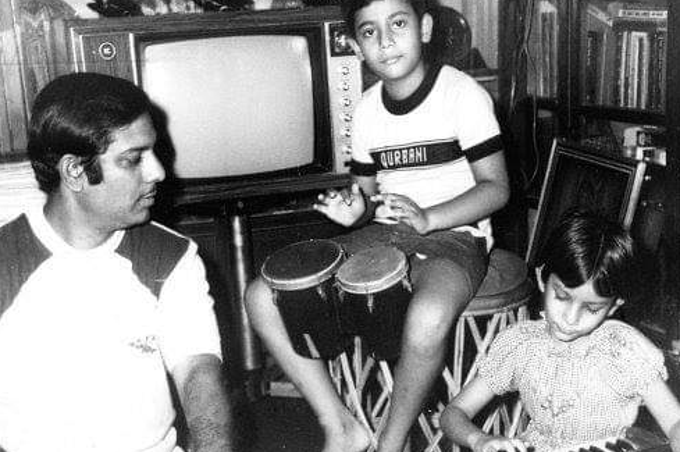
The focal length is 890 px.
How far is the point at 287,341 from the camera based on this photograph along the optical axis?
2.54 meters

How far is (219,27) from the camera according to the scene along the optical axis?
307 centimetres

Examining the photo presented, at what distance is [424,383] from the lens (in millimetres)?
2386

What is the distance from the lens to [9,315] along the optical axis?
5.81 feet

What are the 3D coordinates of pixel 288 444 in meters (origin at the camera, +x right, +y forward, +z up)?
(-0.18, 3.09, -0.76)

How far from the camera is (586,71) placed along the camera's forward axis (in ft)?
11.5

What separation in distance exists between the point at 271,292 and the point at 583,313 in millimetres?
896

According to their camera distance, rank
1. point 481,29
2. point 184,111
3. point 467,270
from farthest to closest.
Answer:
point 481,29, point 184,111, point 467,270

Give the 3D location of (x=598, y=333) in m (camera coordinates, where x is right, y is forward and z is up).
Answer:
(0.59, 2.05, -0.24)

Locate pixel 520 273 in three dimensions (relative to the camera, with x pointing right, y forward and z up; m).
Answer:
(0.53, 2.61, -0.14)

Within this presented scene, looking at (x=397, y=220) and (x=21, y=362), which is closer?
(x=21, y=362)

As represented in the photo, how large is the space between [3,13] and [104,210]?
176 cm

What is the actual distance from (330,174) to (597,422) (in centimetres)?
154

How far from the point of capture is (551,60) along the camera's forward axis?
378 centimetres

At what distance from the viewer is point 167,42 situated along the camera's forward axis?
305cm

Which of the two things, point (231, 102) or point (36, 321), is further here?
point (231, 102)

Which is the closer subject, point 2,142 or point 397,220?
point 397,220

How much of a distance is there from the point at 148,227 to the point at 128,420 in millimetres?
424

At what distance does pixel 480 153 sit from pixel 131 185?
111 cm

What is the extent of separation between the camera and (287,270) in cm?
246

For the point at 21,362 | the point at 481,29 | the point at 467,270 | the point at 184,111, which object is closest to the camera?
the point at 21,362

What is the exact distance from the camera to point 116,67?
296 cm

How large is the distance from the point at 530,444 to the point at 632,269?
1.46 feet
